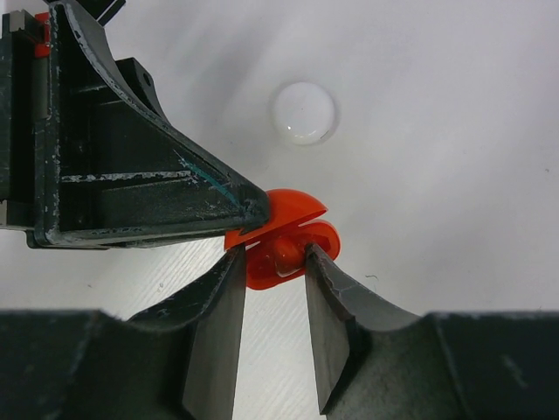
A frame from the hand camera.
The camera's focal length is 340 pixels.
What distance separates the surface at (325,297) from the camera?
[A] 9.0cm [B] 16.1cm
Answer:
[A]
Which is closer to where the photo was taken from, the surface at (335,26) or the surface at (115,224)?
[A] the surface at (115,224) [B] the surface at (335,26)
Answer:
[A]
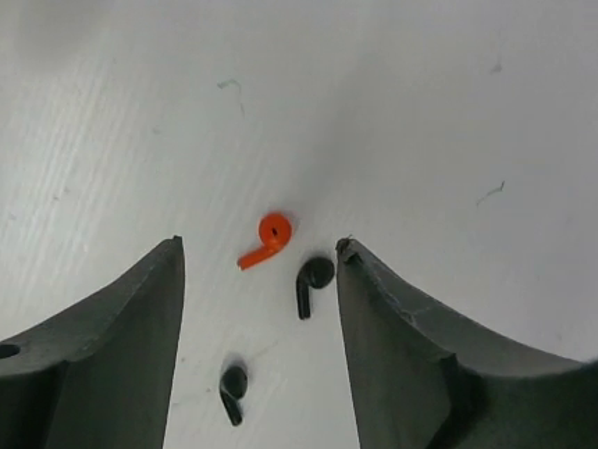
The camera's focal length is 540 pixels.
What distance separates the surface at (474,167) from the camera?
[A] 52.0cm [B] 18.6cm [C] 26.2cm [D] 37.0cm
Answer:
[C]
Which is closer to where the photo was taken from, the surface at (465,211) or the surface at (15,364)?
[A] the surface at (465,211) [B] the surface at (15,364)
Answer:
[B]
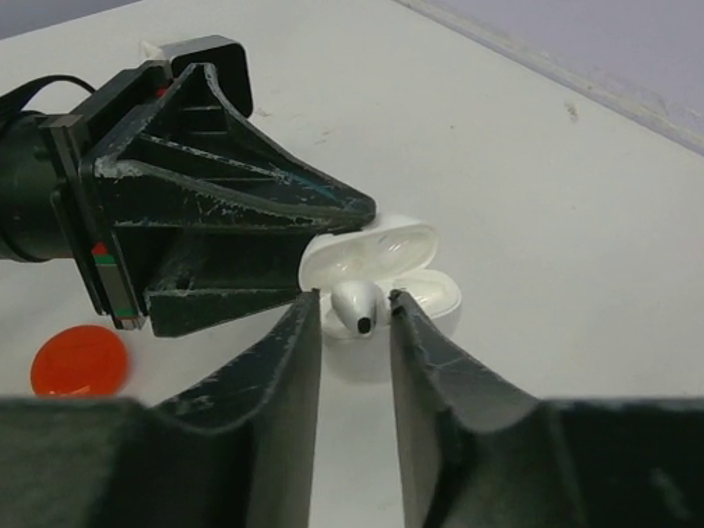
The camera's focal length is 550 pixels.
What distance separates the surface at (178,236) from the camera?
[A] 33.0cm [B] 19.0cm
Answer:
[B]
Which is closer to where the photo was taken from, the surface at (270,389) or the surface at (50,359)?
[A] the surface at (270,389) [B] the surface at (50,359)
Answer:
[A]
